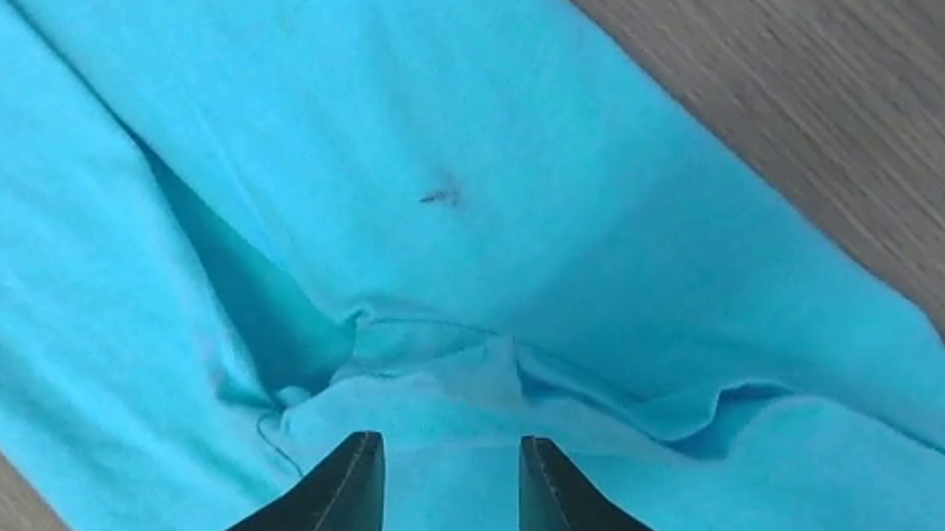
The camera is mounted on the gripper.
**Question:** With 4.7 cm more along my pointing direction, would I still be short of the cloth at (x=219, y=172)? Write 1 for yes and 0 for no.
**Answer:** 1

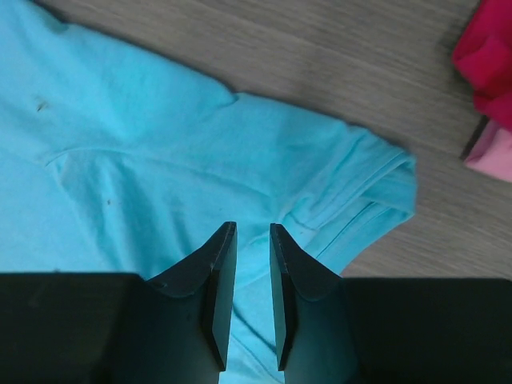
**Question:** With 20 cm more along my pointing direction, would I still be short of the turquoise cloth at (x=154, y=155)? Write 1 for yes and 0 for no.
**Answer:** 0

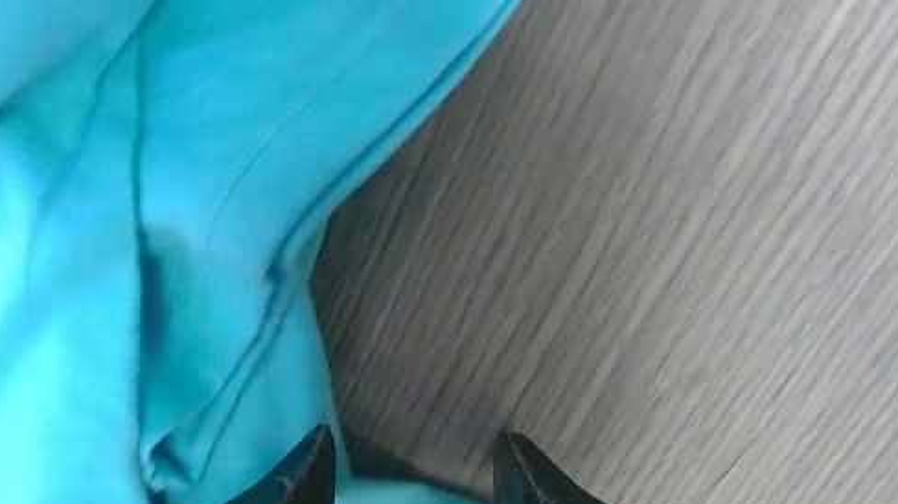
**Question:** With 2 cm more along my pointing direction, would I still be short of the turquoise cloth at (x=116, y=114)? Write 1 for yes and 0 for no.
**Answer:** 1

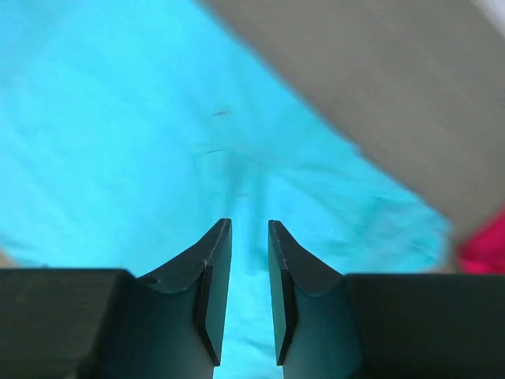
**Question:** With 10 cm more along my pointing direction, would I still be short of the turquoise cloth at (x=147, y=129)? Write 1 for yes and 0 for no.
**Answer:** 1

